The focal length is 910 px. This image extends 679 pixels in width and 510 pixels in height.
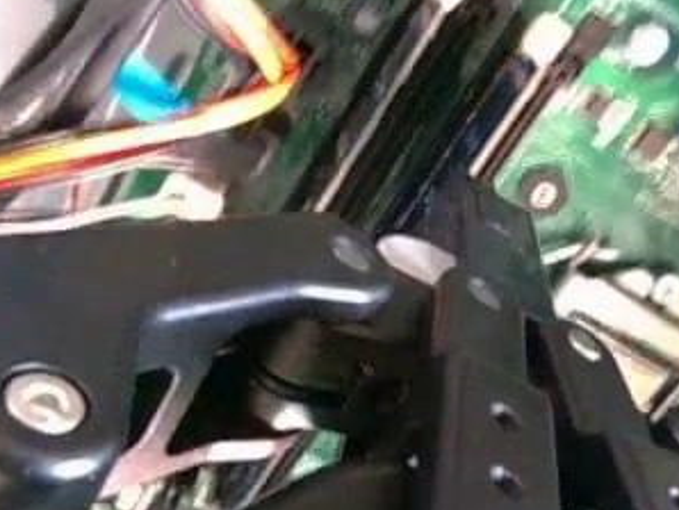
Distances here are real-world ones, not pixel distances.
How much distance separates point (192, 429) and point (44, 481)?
0.129 feet

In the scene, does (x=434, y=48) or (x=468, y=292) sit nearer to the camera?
(x=468, y=292)

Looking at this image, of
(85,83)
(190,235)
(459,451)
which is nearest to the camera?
(459,451)

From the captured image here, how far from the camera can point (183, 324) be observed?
96 millimetres

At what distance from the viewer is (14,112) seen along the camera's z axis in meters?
0.15

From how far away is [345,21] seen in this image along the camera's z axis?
190mm

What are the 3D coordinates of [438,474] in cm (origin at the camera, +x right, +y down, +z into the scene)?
(0.9, 2.0, 8.1)

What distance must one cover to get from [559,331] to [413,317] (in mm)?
24

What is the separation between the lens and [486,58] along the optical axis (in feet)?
0.60

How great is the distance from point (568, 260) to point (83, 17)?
12.1 centimetres

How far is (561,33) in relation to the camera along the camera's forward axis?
0.564ft

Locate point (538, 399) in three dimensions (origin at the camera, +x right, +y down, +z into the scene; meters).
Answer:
(0.022, 0.016, 0.099)

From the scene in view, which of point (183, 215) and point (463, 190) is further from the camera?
point (183, 215)

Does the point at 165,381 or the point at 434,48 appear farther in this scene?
the point at 434,48

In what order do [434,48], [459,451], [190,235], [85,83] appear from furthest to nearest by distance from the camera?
[434,48]
[85,83]
[190,235]
[459,451]

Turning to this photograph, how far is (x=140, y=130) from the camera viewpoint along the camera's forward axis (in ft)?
0.51

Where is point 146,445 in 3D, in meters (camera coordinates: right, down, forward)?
(-0.021, 0.021, 0.101)

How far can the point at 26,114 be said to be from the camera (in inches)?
5.88

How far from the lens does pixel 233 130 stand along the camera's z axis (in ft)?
0.56

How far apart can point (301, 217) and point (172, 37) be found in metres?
0.10

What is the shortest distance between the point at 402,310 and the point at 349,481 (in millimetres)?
40

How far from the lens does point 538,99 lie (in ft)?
0.62

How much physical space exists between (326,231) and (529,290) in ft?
0.12
